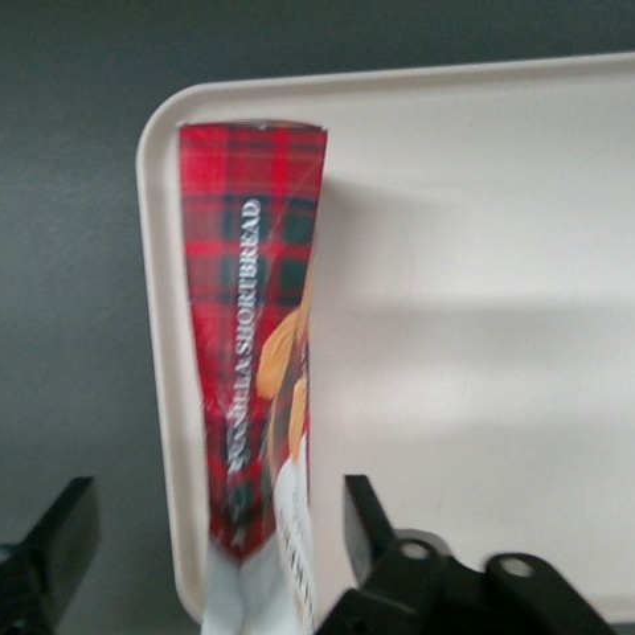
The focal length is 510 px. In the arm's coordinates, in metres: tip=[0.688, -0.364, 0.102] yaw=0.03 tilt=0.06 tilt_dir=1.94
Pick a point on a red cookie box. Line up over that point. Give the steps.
Red cookie box: pixel (257, 385)
Spot straight below the gripper: (216, 488)
Offset right in the image ≈ 0.014 m
Offset up in the image ≈ 0.037 m
Image right, in the arm's axes = (cos(yaw), sin(yaw)) = (cos(0.03), sin(0.03)) = (1.000, 0.030)
Image up, in the arm's axes = (-sin(yaw), cos(yaw)) = (-0.030, 1.000)
Move = offset right × image right + offset up × image up = 0.014 × (1.000, 0.030) + 0.037 × (-0.030, 1.000) = (0.013, 0.037) m
New position = tip + move = (0.688, -0.364) + (0.013, 0.037) = (0.701, -0.327) m
Length of the move = √(0.013² + 0.037²) = 0.039 m
Lined up to begin with (within 0.02 m)? 0.039 ≥ 0.02, so no
